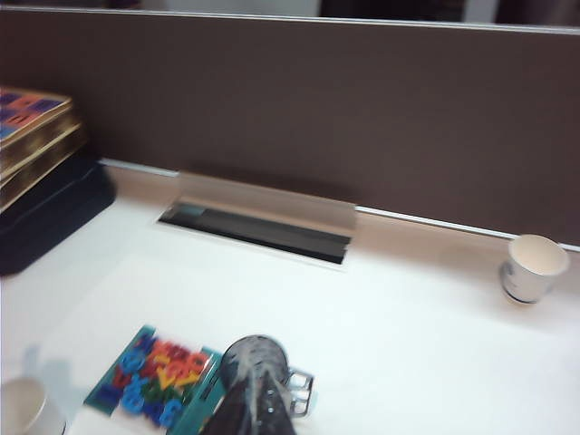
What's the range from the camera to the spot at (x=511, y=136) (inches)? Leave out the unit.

22.7

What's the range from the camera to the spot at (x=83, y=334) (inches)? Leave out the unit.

24.3

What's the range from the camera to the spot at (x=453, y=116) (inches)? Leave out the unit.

23.1

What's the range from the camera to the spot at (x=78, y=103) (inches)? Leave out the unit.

33.0

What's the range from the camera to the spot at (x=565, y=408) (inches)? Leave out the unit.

19.6

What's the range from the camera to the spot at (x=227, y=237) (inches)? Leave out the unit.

29.8

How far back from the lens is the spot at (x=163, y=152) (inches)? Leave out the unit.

33.5

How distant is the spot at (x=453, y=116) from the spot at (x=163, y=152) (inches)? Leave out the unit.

22.1

